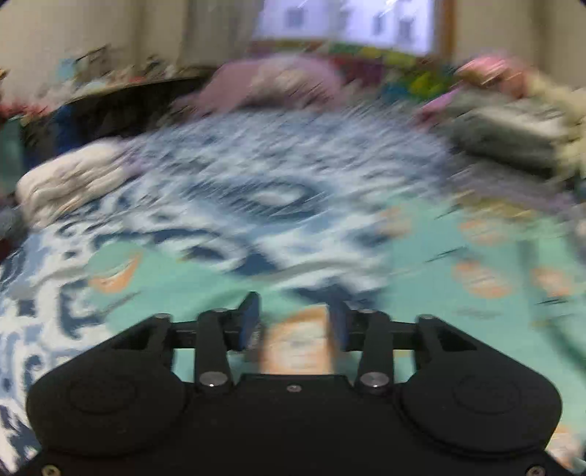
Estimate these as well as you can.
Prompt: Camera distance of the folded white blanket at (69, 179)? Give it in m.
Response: 0.296

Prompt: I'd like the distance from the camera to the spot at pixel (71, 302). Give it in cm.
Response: 17.2

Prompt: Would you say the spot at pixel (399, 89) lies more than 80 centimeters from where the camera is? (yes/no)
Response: Yes.

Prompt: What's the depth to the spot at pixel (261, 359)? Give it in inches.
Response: 6.0

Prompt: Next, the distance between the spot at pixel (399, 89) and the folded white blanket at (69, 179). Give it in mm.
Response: 1716

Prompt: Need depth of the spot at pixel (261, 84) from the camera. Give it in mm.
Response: 1078

